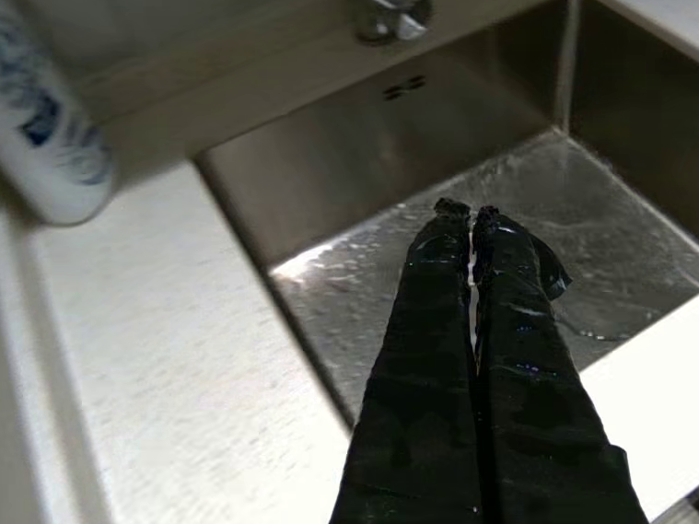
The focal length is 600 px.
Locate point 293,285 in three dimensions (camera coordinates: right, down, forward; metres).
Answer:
(-0.065, 0.029, 0.727)

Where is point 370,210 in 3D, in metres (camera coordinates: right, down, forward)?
(0.029, -0.065, 0.774)

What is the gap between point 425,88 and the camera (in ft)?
2.286

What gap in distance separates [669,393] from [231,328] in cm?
31.3

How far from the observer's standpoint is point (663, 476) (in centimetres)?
34.7

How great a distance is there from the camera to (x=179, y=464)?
0.409 m

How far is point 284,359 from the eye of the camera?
0.441 meters

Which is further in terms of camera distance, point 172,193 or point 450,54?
point 450,54

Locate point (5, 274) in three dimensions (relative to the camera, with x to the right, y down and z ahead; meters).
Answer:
(-0.265, 0.011, 0.495)

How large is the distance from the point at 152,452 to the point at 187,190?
24.3cm

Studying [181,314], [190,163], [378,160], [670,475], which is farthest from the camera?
[378,160]

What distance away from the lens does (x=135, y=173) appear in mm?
589

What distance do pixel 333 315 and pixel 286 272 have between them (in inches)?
3.37

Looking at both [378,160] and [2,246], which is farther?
[378,160]

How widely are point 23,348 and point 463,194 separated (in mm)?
540

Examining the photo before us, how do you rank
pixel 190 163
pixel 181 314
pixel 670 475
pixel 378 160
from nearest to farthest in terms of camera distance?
1. pixel 670 475
2. pixel 181 314
3. pixel 190 163
4. pixel 378 160

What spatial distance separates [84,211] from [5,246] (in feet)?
0.219

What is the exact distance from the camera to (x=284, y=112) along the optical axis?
2.061 feet

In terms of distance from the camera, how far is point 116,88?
0.634 m

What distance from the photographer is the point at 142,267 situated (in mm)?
517

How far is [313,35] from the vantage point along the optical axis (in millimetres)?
692

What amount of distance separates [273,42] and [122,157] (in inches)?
8.13

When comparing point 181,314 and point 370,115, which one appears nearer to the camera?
point 181,314
